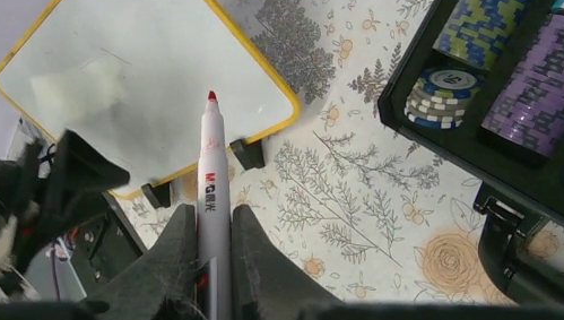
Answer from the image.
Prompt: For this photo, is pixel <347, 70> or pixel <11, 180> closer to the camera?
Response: Pixel <11, 180>

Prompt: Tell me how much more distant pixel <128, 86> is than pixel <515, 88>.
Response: 17.4 cm

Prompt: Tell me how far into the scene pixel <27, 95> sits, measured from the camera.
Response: 50.4 cm

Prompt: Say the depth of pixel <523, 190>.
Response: 28.6 cm

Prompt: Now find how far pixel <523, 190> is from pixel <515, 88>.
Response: 5.6 cm

